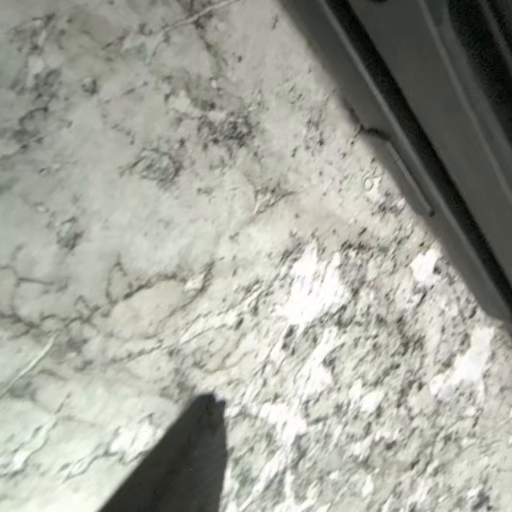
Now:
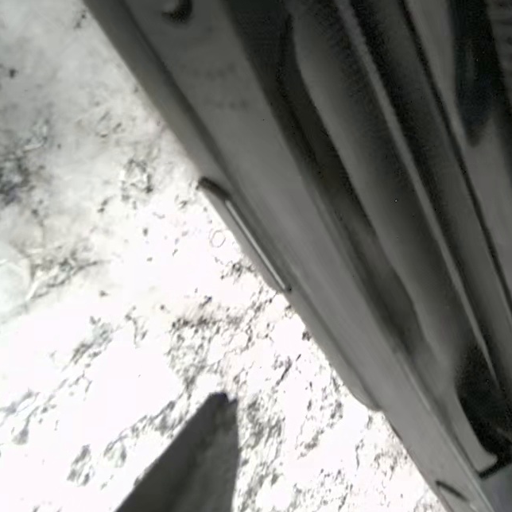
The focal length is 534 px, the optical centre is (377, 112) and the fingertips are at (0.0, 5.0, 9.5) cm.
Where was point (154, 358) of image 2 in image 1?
[330, 270]
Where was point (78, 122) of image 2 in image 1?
[277, 93]
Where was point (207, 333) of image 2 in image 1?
[365, 256]
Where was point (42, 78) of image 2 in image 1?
[256, 62]
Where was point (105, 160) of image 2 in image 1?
[293, 120]
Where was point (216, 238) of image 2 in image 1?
[366, 183]
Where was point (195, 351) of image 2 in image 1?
[358, 268]
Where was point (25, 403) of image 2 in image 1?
[256, 287]
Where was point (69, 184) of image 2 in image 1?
[274, 135]
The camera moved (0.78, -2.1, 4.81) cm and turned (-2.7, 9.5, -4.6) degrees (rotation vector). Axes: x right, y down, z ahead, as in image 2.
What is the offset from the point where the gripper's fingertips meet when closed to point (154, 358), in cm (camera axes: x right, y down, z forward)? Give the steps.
Match in image 1: (330, 270)
Lens distortion: small
Without the rotation = (330, 270) rotated by (2.7, -9.5, 4.6) degrees = (228, 239)
Parallax in y = 239 - 358 = -119 px
Pixels from centre = 239 - 112 = 127 px
Depth = (focal length · move down - pixels from centre · move ahead) / parallax = (534 · (-2.1) - 127 · 4.81) / (-119) = (-1121.4 - 610.87) / (-119) = -1732.27 / (-119) = 14.6 cm
Right of the camera ≈ -6.1 cm
Down from the camera ≈ 6.3 cm
Offset = (right, down, depth) - fingertips = (-6.1, 6.3, 14.6) - (0.0, 5.0, 9.5) = (-6.1, 1.3, 5.1) cm
Between the fingers? no
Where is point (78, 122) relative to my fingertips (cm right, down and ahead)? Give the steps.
Match in image 1: (277, 93)
Lens distortion: small
Without the rotation = (277, 93) rotated by (2.7, -9.5, 4.6) degrees = (184, 54)
Parallax in x = 184 - 78 = 106 px
Pixels from centre = 184 - 377 = -193 px
Depth = (focal length · move right - pixels from centre · move ahead) / parallax = (534 · 0.78 - (-193) · 4.81) / 106 = (416.52 - (-928.33)) / 106 = 1344.85 / 106 = 12.7 cm
Right of the camera = (x - centre x) · depth / focal length = (78 - 377) · 12.7 / 534 = -7.1 cm
Down from the camera = (y - centre y) · depth / focal length = (122 - 112) · 12.7 / 534 = 0.2 cm
Offset = (right, down, depth) - fingertips = (-7.1, 0.2, 12.7) - (0.0, 5.0, 9.5) = (-7.1, -4.8, 3.2) cm
Between the fingers? no
